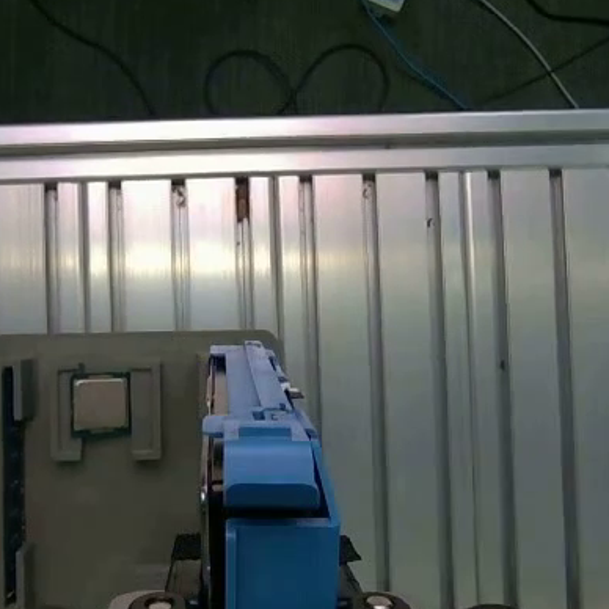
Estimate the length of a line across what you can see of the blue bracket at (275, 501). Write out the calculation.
Real size ≈ 2.1 cm
Endpoints: (224, 506), (332, 496)
Size in the image = sqrt((332 - 224)^2 + (506 - 496)^2) = 108 px
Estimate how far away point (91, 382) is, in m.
0.368
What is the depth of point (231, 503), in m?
0.112
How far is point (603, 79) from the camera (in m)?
1.258
